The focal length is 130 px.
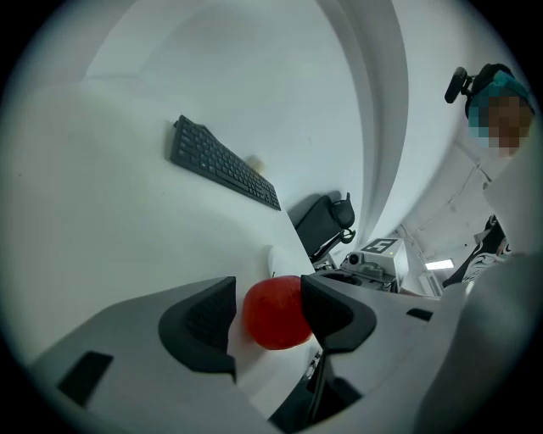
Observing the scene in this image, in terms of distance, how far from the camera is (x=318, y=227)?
934 mm

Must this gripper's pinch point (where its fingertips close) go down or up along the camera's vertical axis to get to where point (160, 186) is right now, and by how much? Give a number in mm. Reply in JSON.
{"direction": "up", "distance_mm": 91}

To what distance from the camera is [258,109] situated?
355 mm

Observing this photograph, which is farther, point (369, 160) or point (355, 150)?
point (369, 160)

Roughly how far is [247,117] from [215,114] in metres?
0.103

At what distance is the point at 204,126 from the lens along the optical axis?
334mm

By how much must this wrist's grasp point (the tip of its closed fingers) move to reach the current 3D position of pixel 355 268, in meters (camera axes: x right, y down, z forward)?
(0.131, 0.035, 0.072)

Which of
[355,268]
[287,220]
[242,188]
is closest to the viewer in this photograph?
[355,268]

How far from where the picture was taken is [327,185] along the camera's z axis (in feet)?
2.549

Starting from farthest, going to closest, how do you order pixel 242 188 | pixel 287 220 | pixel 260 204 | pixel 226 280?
1. pixel 287 220
2. pixel 260 204
3. pixel 242 188
4. pixel 226 280

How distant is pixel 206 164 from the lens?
0.214m

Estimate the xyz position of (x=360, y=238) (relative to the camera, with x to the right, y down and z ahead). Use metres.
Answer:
(2.042, 0.543, 2.628)

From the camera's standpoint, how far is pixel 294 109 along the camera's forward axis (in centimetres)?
38.4

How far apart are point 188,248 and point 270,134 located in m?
0.469

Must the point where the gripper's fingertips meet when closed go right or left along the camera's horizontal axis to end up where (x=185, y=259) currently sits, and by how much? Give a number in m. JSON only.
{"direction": "left", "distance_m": 0.103}

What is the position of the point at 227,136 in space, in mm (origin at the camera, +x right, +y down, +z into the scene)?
(-156, -275, 395)

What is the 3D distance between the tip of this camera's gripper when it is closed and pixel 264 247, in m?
0.180

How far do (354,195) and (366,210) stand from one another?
2.076 ft

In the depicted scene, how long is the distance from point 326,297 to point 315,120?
1.920ft

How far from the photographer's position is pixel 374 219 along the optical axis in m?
1.425

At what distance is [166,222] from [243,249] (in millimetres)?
134

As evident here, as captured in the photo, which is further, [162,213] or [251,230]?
[251,230]

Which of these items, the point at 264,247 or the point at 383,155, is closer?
the point at 264,247

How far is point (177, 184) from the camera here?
15.7 centimetres

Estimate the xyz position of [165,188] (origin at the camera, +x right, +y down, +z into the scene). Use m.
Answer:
(-0.137, -0.035, 0.136)

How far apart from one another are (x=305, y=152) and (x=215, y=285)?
0.608 meters

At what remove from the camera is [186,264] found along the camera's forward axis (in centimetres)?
11.9
